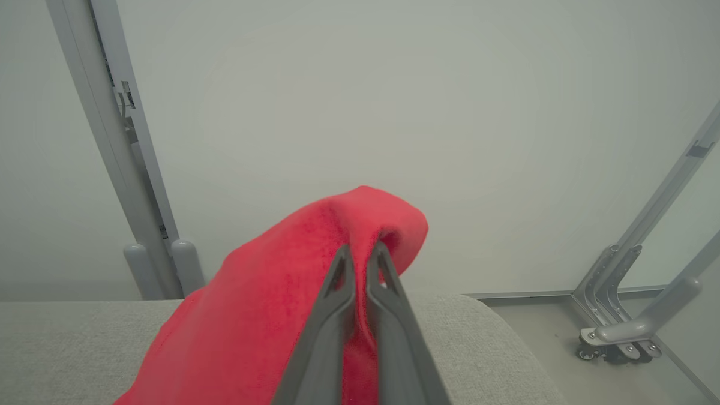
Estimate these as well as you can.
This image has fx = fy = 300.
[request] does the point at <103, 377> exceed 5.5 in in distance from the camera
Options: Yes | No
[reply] Yes
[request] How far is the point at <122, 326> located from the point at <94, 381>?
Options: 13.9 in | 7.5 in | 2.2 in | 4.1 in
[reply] 2.2 in
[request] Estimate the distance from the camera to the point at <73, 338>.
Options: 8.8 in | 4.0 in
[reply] 8.8 in
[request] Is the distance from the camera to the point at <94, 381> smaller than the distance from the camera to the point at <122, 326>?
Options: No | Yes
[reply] Yes
